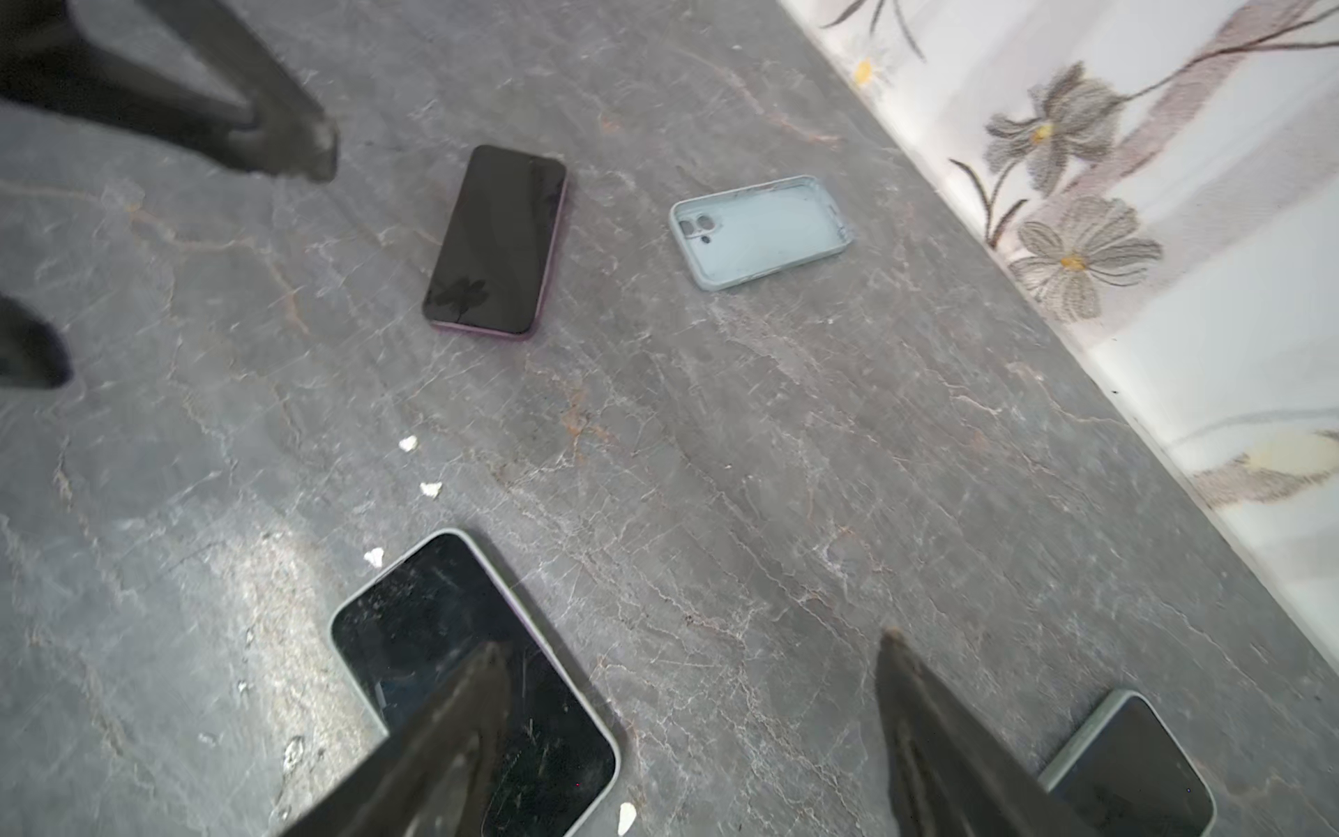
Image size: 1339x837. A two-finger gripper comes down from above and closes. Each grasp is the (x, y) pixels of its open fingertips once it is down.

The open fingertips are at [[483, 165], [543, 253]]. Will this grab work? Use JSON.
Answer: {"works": false, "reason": "too_narrow"}

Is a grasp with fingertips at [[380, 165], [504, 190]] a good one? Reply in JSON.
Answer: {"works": false, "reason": "finger_hits_object"}

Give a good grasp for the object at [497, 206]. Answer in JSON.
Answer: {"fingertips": [[437, 228], [568, 255]]}

